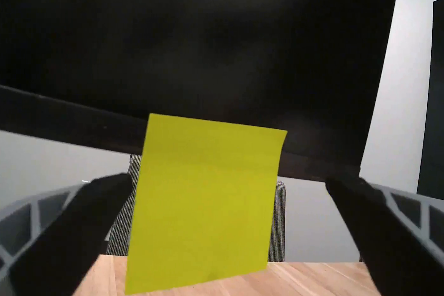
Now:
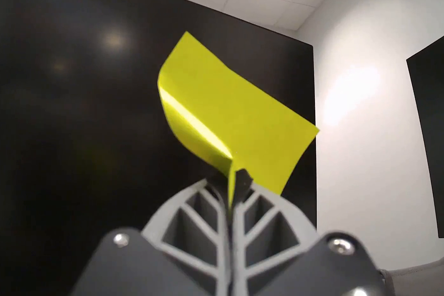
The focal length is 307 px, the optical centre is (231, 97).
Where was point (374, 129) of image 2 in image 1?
hidden
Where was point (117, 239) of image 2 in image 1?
on the gripper
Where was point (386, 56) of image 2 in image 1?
out of view
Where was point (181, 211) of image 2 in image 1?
on the gripper
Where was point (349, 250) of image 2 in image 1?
on the gripper
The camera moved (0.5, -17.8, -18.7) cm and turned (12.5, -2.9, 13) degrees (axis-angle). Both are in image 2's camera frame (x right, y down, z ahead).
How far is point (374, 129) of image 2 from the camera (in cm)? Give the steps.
In image 1: hidden, so can't triangulate
Depth by eye ≈ 206.8 cm
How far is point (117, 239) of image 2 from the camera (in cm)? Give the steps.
In image 1: it moves with the camera, so can't triangulate
Depth by eye ≈ 7.8 cm
